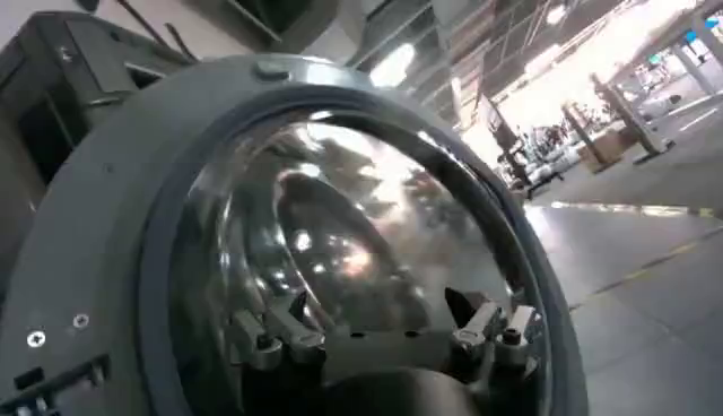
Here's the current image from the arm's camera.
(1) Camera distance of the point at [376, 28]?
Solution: 5.71 m
